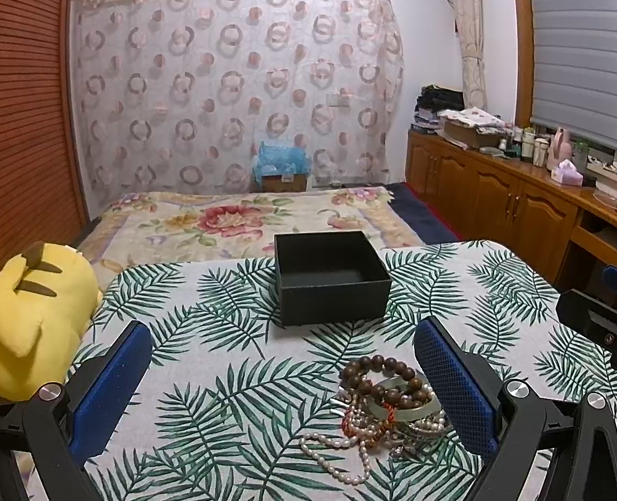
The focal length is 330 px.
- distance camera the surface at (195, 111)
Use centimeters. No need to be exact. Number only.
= 192
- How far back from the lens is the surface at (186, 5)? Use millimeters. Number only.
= 1555
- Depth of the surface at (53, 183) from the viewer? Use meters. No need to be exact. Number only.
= 0.90
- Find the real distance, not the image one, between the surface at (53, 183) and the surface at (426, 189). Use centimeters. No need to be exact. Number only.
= 218
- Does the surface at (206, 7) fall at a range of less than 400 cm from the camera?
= Yes
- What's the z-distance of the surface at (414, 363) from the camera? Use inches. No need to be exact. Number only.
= 13
